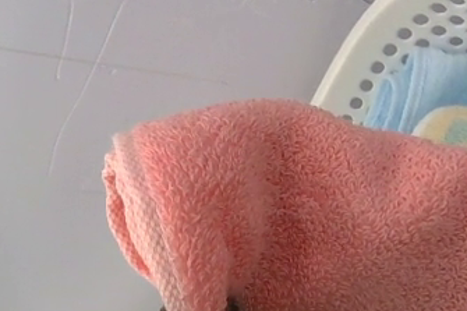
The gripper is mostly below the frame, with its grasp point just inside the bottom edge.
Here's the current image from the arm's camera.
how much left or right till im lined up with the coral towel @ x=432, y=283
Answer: 5.9 centimetres to the right.
